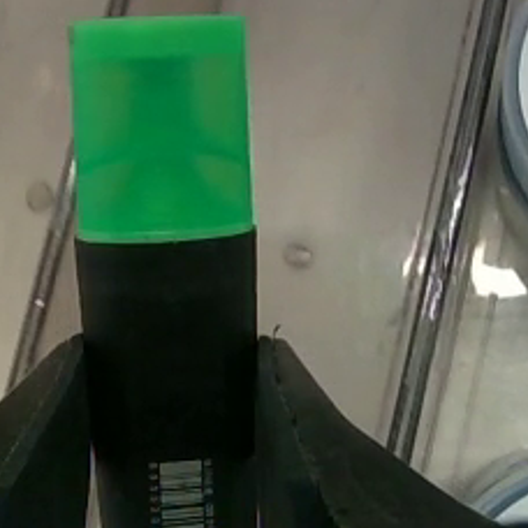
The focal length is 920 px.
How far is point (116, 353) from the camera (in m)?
0.132
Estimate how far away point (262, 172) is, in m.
0.247
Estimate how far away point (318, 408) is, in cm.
11.1
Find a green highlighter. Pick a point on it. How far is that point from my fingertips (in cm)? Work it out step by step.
Where the fingertips would meet: at (176, 363), depth ≈ 14.9 cm
Green highlighter: at (165, 232), depth ≈ 12.8 cm
Forward = object depth − fingertip depth = 12.8 − 14.9 = -2.1 cm
Right of the fingertips ≈ -0.1 cm
Down from the fingertips ≈ -2.1 cm
Distance = √(forward² + right² + down²) = √((-2.1)² + (-0.1)² + (-2.1)²) = 3.0 cm
